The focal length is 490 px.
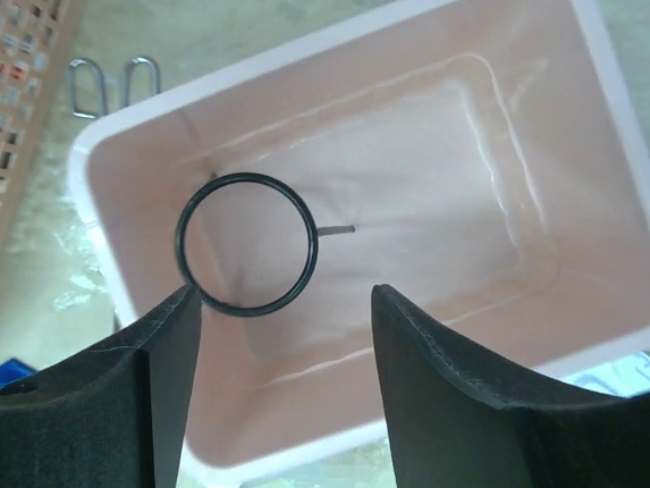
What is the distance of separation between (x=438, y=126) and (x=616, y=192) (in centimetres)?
14.8

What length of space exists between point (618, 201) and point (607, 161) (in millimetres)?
24

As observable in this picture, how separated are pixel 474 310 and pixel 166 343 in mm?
321

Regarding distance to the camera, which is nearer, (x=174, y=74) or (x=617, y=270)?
(x=617, y=270)

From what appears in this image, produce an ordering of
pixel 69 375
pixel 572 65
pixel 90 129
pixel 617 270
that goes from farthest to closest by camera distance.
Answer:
pixel 617 270, pixel 572 65, pixel 90 129, pixel 69 375

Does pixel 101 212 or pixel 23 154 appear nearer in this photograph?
pixel 101 212

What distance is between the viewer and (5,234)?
39.9cm

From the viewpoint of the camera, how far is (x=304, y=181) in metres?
0.40

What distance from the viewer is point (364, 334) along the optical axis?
409 mm

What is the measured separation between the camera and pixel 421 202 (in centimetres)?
40.2

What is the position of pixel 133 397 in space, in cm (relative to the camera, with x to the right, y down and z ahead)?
(-3.3, 2.6, 8.2)

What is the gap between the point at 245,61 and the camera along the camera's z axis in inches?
10.07

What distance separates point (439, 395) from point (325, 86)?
0.27 metres

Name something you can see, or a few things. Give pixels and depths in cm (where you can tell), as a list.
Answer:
- black wire ring (247, 177)
- pink tub (436, 188): 40.1 cm

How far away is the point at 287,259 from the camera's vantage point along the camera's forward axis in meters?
0.40

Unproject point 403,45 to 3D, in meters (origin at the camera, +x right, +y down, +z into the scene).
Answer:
(0.046, -0.118, 0.296)

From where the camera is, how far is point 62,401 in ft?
0.20

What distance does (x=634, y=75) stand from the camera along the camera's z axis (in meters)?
0.40
